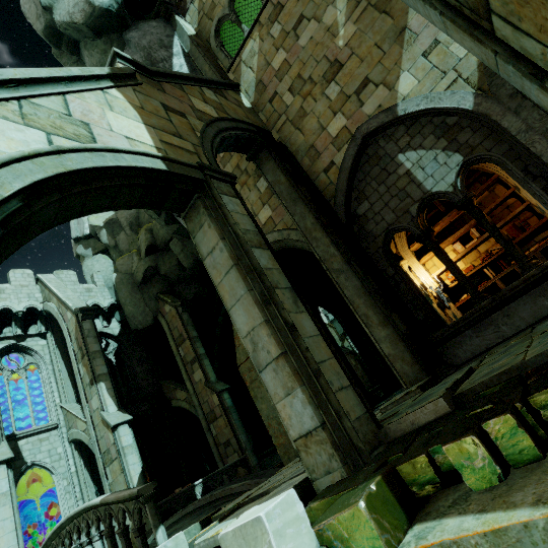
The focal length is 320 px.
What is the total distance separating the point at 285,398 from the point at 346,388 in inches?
30.1

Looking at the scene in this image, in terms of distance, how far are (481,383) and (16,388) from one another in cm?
2972

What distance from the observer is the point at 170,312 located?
2250cm

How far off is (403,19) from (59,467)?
77.5ft

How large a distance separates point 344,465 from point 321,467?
0.29 metres

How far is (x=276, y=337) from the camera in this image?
3994mm

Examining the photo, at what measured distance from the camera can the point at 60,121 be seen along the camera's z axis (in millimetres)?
3960

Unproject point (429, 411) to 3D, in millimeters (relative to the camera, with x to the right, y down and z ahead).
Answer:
(1641, 1449, 3263)

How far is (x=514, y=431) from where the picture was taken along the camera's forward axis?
6.30ft

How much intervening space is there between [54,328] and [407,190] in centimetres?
2297

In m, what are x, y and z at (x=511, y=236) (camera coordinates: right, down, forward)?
(6.53, -1.00, 8.54)

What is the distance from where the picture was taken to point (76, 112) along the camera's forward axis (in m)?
4.28

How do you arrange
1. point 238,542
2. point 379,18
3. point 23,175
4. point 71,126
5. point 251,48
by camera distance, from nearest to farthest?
point 238,542 → point 23,175 → point 71,126 → point 379,18 → point 251,48

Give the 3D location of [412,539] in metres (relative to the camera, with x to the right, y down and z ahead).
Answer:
(0.88, 1.69, 1.95)

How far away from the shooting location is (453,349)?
6098mm

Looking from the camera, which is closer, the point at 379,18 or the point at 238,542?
the point at 238,542

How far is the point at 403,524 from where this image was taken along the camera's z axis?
210 centimetres

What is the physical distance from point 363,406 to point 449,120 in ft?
19.6

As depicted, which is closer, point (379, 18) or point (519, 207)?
point (379, 18)

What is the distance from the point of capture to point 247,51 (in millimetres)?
10495

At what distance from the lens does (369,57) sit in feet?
25.2

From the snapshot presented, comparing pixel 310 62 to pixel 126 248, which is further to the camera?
pixel 126 248

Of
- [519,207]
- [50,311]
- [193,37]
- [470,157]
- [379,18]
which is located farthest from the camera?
[50,311]
